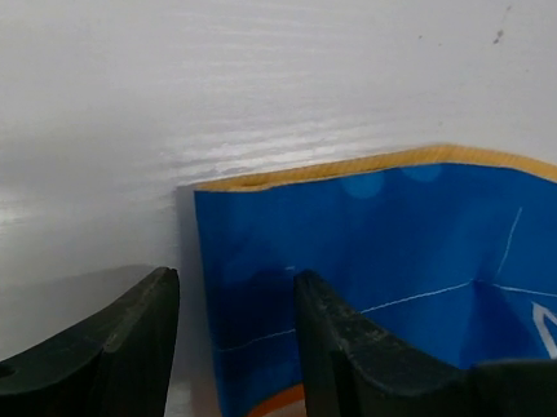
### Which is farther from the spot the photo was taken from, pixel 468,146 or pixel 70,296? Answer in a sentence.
Seen from the camera, of pixel 468,146 and pixel 70,296 the further one is pixel 468,146.

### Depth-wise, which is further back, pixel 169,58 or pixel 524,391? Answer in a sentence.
From the camera's viewpoint, the farther of pixel 169,58 and pixel 524,391 is pixel 169,58.

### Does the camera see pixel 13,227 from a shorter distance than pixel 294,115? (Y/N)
Y

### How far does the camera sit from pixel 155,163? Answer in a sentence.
In this image, the depth of pixel 155,163 is roughly 5.6 inches.

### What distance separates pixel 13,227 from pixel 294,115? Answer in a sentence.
The vector from pixel 13,227 to pixel 294,115 has a length of 3.4 inches.

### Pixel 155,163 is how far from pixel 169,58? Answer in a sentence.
Pixel 155,163 lies at a distance from pixel 169,58 of about 1.2 inches.

